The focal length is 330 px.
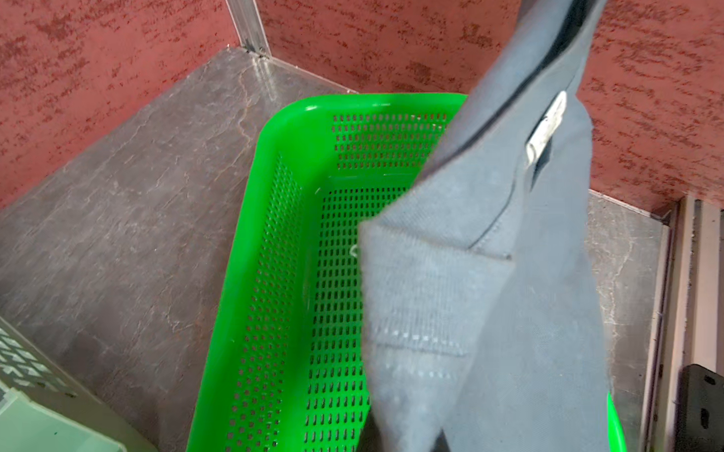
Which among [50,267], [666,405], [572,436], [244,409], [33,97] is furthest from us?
[33,97]

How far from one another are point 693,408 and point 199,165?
23.23 inches

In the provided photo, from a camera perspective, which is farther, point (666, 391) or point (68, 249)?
point (68, 249)

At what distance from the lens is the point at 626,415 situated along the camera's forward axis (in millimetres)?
280

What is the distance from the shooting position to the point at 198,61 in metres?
0.604

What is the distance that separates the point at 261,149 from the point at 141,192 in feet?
0.686

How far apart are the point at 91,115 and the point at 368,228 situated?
22.97 inches

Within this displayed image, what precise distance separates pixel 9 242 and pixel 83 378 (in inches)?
7.78

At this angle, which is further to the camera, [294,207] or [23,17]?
[23,17]

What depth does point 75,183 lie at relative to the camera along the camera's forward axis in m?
0.465

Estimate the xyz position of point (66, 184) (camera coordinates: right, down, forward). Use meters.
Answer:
(-0.363, -0.049, 0.466)

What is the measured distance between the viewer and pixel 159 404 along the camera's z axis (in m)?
0.321

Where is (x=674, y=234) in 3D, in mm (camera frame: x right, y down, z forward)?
(394, 10, 378)

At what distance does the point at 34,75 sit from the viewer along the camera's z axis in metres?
0.445

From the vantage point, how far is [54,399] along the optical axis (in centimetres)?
27.3

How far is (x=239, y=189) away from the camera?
0.444 meters

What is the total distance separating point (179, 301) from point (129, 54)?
14.21 inches

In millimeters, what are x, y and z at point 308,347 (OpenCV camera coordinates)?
(-48, 108, 327)

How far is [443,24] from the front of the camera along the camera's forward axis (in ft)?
1.396

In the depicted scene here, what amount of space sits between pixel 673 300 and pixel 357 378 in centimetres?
34.6

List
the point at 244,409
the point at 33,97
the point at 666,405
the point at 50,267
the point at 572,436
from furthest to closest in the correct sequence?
1. the point at 33,97
2. the point at 50,267
3. the point at 666,405
4. the point at 244,409
5. the point at 572,436

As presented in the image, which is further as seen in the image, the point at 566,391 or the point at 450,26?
the point at 450,26

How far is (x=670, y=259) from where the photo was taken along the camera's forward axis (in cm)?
35.5
